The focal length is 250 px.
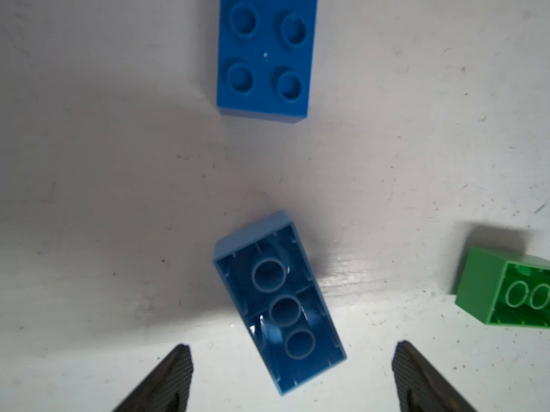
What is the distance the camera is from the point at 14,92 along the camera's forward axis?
0.312 feet

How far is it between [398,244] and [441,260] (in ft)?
0.097

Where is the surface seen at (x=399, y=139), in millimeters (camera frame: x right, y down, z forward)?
(58, -29, 116)

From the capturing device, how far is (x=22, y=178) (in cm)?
10.0

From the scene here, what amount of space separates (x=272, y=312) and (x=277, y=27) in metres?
0.098

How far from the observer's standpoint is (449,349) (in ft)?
0.480

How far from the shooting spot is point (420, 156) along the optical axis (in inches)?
4.70

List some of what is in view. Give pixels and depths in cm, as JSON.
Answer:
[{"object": "upside-down blue lego brick", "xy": [278, 301], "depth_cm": 10.7}, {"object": "studs-up blue brick", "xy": [264, 54], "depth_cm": 8.7}, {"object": "green brick", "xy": [509, 290], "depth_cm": 11.8}]

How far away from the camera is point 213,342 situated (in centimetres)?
12.4

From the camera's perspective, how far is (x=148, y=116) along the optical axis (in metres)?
0.102

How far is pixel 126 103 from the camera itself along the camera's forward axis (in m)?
0.101

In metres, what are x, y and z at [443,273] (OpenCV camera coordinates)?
(0.093, 0.035, 0.135)

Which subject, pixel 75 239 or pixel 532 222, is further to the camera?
pixel 532 222

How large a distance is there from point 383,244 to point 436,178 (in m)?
0.040

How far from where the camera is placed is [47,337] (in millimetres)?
112

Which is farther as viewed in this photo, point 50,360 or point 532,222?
point 532,222

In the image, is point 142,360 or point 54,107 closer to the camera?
point 54,107

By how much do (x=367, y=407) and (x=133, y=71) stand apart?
0.196 metres
